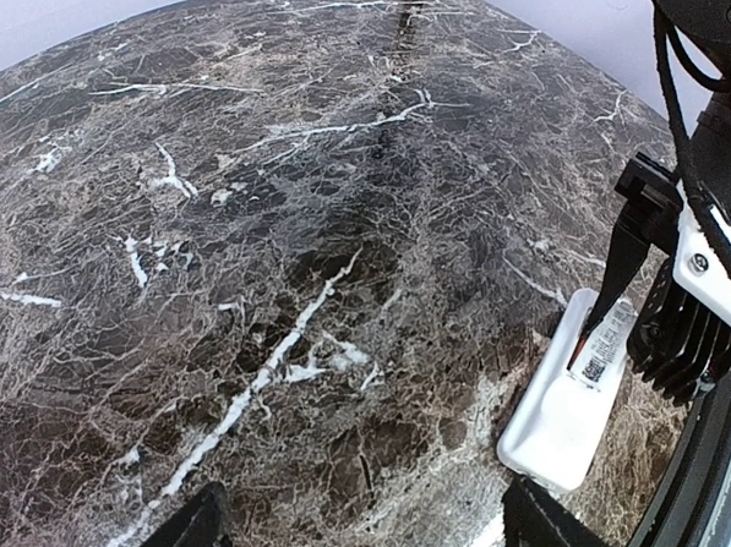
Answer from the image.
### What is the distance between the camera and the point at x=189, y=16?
about 41.8 centimetres

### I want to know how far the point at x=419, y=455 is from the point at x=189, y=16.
about 52.3 centimetres

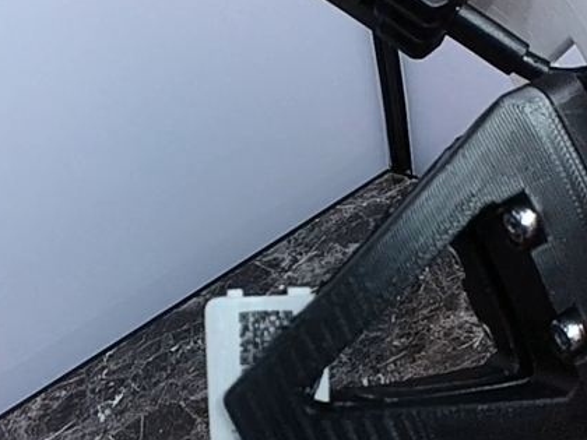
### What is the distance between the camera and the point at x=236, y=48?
about 63.2 centimetres

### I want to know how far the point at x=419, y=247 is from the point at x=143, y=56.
about 55.4 centimetres

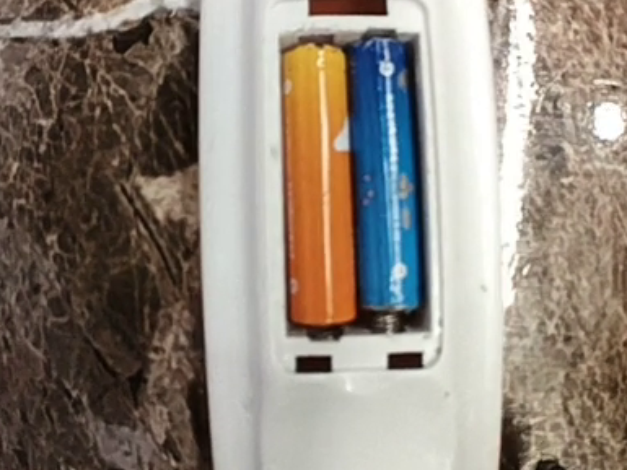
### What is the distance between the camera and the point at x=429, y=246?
about 8.2 centimetres

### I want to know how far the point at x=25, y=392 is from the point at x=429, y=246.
about 8.5 centimetres

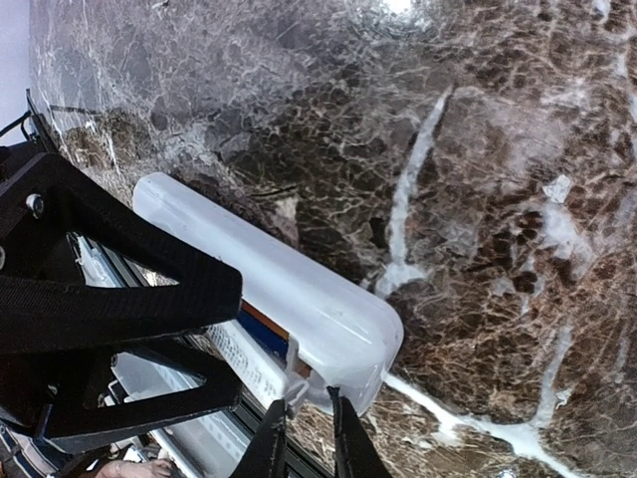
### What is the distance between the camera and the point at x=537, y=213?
about 6.1 centimetres

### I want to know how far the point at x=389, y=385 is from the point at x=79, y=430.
about 11.0 centimetres

